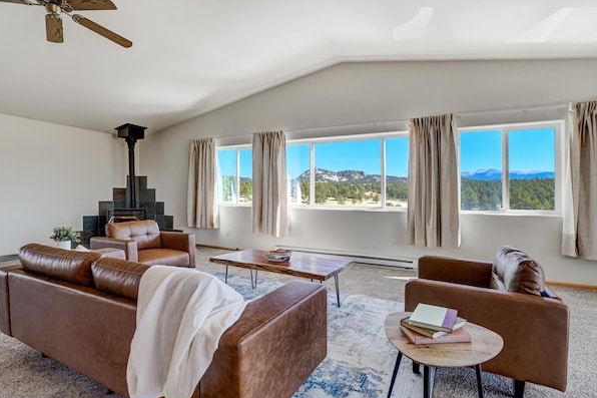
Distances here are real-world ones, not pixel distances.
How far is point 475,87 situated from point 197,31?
3.51 meters

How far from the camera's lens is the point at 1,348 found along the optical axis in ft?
7.20

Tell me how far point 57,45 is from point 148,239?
2.47 metres

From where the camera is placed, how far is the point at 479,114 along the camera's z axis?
4.00m

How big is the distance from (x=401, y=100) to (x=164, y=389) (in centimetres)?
437

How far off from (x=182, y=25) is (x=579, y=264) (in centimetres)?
531

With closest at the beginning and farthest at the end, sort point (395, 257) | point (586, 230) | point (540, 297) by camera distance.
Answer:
point (540, 297) → point (586, 230) → point (395, 257)

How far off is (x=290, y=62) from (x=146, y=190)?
454cm

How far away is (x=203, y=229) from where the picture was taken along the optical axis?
628 centimetres

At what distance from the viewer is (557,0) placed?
264 cm

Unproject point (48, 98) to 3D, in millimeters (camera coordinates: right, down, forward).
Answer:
(-3842, -1538, 4748)

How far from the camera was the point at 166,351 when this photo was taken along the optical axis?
1.24 metres

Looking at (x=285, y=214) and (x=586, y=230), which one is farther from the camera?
(x=285, y=214)

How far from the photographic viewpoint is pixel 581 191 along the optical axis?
3.44 meters

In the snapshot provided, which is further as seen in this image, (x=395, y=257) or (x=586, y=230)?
(x=395, y=257)

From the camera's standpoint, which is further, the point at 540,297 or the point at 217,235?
the point at 217,235

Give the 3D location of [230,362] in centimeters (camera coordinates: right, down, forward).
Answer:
(-25, 60, 112)

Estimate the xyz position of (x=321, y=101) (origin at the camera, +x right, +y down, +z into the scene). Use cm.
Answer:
(36, -157, 497)

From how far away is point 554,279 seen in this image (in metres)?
3.71

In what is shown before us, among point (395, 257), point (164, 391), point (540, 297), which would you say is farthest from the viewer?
point (395, 257)

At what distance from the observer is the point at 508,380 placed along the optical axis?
1806mm

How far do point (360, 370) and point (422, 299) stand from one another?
0.60 m

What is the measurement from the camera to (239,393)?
1.12 meters
